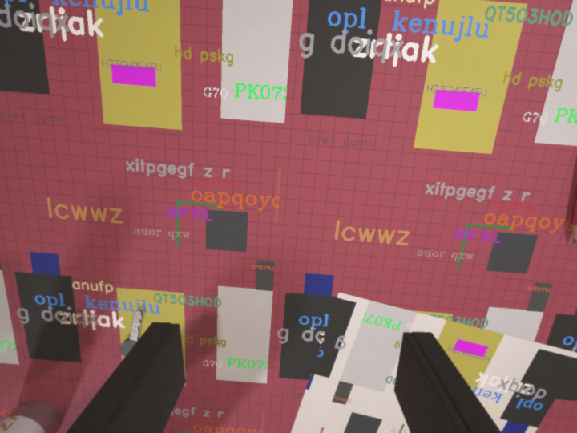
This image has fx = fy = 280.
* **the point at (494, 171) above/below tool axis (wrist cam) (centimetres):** 4.6 up
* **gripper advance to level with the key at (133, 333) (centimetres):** 11.6
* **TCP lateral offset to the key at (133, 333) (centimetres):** 13.2 left
